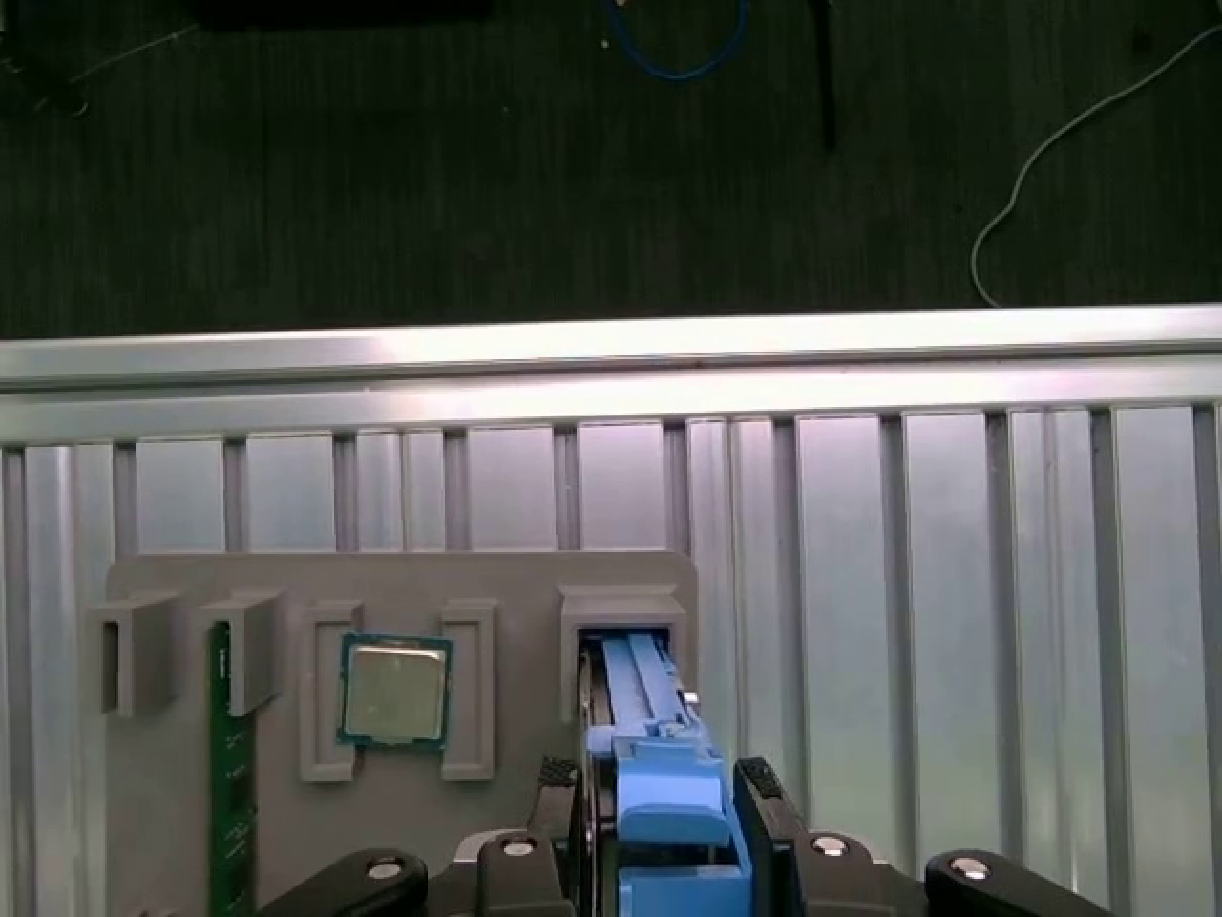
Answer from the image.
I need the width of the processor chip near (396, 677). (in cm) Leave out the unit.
3.5
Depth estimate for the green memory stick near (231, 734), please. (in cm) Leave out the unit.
24.3
